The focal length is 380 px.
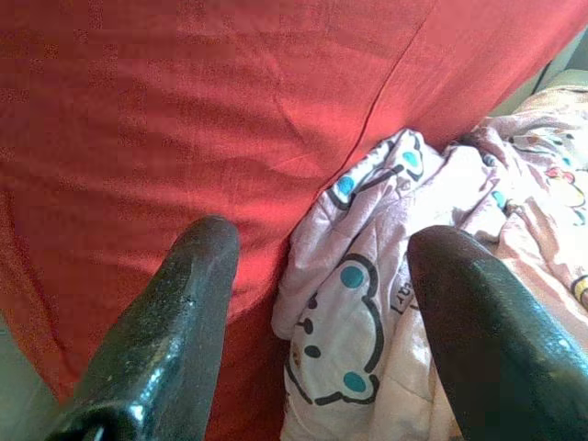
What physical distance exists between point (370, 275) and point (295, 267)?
0.092 metres

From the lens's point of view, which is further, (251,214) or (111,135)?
(251,214)

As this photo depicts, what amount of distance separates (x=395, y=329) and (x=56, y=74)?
394 millimetres

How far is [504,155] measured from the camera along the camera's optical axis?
673 mm

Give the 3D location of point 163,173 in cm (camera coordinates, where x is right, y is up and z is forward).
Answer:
(-6.9, 2.3, 19.3)

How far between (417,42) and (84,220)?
0.257 m

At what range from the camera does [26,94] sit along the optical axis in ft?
0.460

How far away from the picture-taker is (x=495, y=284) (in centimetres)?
6.8

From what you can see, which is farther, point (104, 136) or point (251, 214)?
point (251, 214)

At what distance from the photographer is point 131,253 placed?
0.227m

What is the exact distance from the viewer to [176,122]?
0.175 metres

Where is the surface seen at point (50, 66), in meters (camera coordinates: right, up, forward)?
(-0.091, 0.056, 0.135)

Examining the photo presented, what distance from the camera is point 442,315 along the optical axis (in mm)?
84

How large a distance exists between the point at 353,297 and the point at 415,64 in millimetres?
258

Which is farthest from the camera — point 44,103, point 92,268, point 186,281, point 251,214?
point 251,214

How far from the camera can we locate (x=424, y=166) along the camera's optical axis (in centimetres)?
50.2

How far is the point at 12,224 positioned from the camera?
0.186 m

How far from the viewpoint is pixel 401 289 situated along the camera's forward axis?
1.428 ft

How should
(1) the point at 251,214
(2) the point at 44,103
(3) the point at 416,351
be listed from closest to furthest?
1. (2) the point at 44,103
2. (1) the point at 251,214
3. (3) the point at 416,351

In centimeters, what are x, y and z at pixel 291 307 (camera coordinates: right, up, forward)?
(-0.7, -11.7, 48.9)

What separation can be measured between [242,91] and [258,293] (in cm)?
29.5

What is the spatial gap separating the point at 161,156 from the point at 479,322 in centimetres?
16.2
